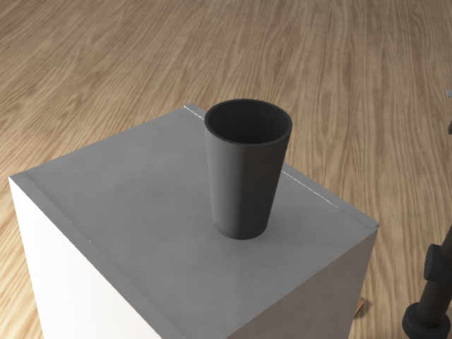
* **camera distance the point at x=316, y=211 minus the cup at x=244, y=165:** 0.098 m.
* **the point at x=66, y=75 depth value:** 1.928 m.
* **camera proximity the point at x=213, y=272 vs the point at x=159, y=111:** The point at x=213, y=272.
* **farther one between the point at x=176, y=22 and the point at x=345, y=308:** The point at x=176, y=22.
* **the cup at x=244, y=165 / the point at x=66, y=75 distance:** 1.587 m.
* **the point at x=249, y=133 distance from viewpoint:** 0.524 m.
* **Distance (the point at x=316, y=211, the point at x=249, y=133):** 0.105 m.
